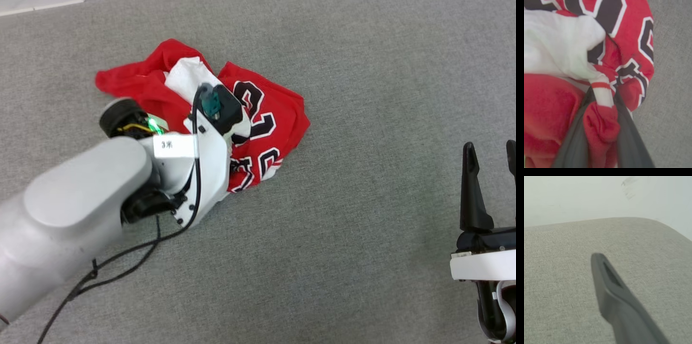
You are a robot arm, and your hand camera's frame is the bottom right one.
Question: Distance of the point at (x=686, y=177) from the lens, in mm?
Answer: ~698 mm

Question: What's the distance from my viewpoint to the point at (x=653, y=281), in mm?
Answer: ~295 mm

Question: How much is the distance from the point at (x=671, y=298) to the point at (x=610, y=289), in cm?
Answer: ~20.3 cm

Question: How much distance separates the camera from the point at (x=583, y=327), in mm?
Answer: ~216 mm

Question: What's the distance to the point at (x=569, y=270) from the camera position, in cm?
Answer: ~28.3 cm

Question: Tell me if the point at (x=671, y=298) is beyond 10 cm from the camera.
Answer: Yes

